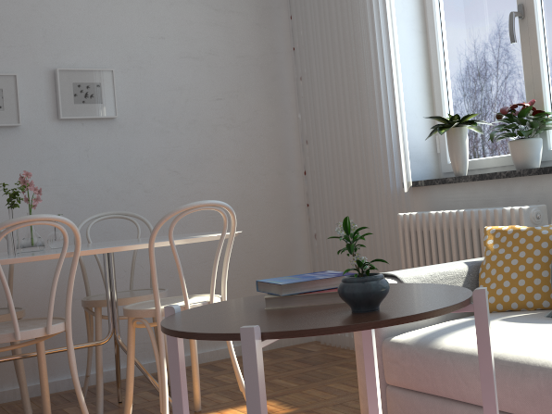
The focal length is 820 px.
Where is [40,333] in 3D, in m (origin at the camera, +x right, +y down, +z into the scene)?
(-0.83, 0.45, 3.05)

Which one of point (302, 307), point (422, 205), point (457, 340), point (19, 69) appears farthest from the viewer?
point (19, 69)

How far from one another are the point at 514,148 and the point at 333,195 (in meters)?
1.42

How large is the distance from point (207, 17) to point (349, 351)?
2161mm

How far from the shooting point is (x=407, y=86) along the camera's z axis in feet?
14.1

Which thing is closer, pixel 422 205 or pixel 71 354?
pixel 71 354

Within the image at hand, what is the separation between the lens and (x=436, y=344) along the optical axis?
2390mm

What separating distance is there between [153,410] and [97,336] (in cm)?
42

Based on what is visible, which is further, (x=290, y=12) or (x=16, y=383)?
(x=290, y=12)

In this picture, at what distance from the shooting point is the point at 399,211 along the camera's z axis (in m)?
4.21

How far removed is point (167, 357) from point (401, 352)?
173 centimetres

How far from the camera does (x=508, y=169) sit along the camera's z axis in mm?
3915

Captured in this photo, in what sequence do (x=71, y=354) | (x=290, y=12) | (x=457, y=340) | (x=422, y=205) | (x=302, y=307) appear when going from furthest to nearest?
(x=290, y=12) > (x=422, y=205) > (x=71, y=354) > (x=457, y=340) > (x=302, y=307)

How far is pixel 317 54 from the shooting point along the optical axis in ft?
15.8

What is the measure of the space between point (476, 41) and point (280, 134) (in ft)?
5.04

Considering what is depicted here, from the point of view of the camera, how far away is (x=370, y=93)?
435 cm

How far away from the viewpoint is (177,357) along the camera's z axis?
1763 mm

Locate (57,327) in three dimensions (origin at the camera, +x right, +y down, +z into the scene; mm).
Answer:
(-791, 437, 3113)

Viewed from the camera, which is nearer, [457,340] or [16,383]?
[457,340]

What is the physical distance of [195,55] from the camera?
4938 mm

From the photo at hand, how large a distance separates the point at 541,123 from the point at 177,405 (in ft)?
8.04

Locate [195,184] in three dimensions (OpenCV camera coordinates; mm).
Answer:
(-468, -133, 4910)

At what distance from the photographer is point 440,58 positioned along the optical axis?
430 centimetres
